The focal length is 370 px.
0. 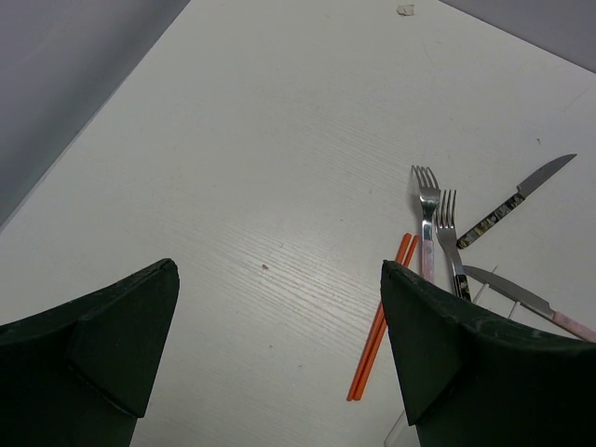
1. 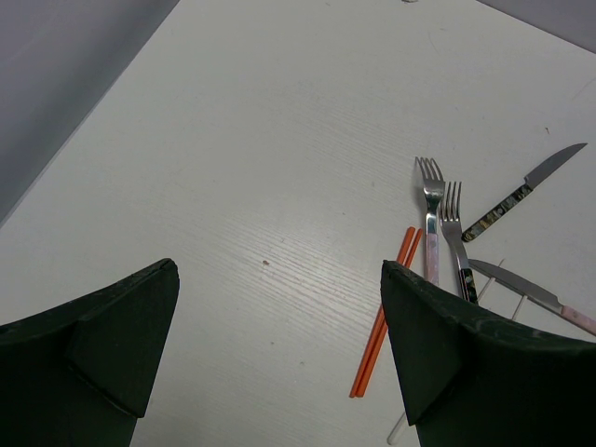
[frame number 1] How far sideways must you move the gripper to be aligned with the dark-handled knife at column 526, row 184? 11.4 inches to the right
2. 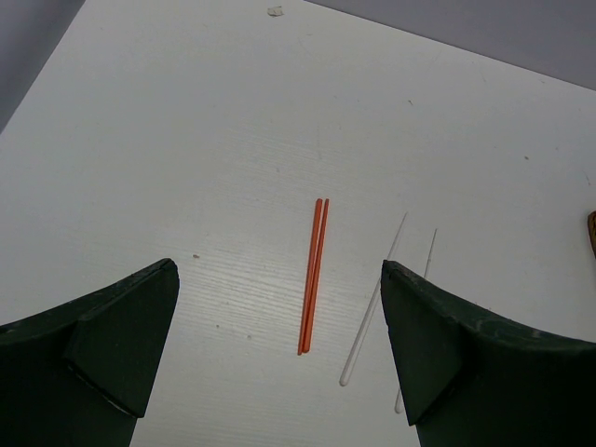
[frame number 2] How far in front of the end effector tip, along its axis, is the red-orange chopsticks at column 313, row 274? Roughly 5.6 inches
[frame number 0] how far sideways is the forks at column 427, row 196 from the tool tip 6.4 inches to the right
